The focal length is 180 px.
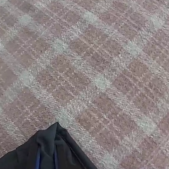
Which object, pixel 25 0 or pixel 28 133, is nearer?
pixel 28 133

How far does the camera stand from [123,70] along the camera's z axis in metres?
0.157

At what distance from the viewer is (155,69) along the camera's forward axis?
155 mm

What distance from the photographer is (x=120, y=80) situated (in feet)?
0.507

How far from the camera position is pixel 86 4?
0.590 feet

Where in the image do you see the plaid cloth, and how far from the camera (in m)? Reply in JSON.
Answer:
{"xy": [76, 36], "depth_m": 0.170}

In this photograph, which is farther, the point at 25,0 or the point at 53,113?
the point at 25,0

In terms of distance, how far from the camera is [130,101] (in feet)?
0.489

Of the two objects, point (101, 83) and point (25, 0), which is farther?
point (25, 0)

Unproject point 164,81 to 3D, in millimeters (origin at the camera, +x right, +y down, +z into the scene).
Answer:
(71, -4, 151)

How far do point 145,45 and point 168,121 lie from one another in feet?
0.226

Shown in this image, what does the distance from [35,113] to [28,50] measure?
6.3 cm

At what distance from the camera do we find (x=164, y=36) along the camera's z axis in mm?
162

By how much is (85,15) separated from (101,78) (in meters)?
0.068

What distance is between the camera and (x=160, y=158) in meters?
0.133

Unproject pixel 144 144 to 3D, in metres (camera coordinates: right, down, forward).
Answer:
(0.051, 0.047, 0.138)

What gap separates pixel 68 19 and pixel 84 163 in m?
0.133

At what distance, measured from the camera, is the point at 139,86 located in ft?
0.498
